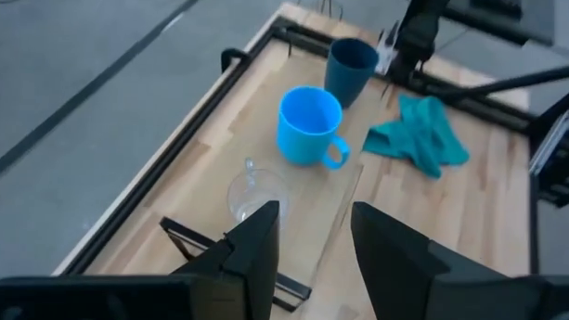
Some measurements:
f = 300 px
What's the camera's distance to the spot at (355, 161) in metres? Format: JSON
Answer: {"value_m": 0.507}
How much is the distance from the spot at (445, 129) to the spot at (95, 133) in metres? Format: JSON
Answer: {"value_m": 1.614}
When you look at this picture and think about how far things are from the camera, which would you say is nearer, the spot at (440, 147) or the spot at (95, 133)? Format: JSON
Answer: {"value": "spot at (440, 147)"}
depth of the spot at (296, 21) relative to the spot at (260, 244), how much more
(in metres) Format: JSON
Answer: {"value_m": 0.817}
